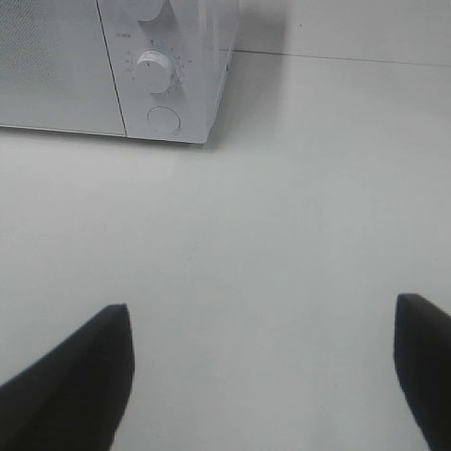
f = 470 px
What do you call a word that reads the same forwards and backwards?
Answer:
A word that reads the same in both directions is called a palindrome.
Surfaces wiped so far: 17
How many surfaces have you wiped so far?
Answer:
You have wiped 17 surfaces so far.
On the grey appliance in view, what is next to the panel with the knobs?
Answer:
A speckled, mesh-like panel is next to the panel with the knobs.
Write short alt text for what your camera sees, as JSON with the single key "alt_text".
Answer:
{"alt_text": "A grey box-shaped appliance with control dials on a plain pale surface, with two dark gripper fingers at the bottom edge."}
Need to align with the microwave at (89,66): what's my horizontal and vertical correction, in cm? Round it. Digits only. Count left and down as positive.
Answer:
[16, -4]
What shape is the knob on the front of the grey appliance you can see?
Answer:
Round
